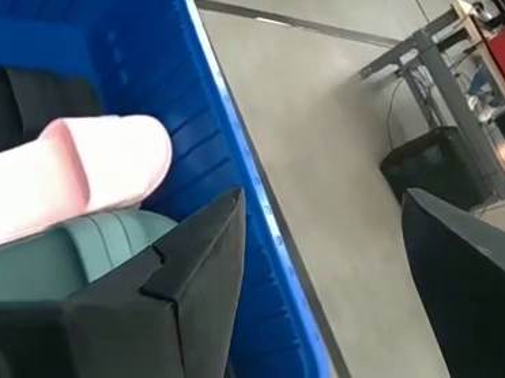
Prompt: With respect to the gripper, is the pink slide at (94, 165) located on the left or on the right? Format: JSON
Response: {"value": "left"}

Prompt: How much more forward travel do the fingers need to be level with the pink slide? Report lengths in inches. Format: JSON
Response: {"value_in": 10.9}

